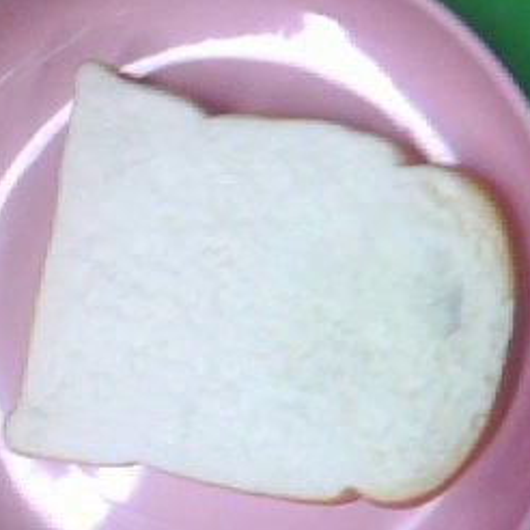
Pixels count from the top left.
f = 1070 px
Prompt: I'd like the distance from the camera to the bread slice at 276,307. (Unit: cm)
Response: 28.5 cm.

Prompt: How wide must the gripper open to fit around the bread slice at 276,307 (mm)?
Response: 126 mm.

